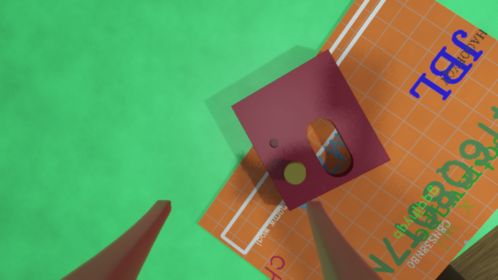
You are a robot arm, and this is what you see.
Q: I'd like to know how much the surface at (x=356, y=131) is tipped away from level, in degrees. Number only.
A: 0
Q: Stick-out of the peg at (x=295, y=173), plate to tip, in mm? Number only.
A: 12
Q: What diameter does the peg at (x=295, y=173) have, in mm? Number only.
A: 21
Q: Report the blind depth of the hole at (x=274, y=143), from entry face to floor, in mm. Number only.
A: 9
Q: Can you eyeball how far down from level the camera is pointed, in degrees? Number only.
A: 80
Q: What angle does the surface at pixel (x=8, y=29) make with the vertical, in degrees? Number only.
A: 90
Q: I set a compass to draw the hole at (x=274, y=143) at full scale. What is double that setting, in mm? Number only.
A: 9
